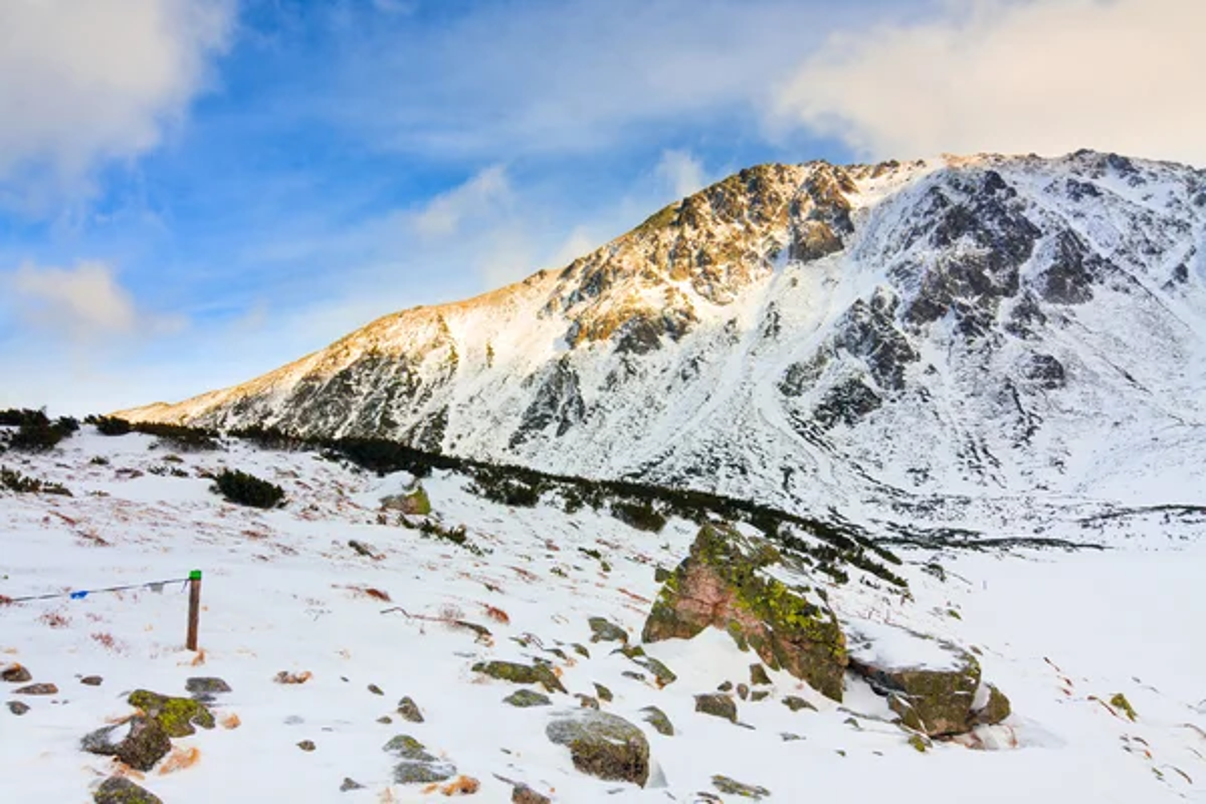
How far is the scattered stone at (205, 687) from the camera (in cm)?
492.2
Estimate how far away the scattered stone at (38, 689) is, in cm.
426.2
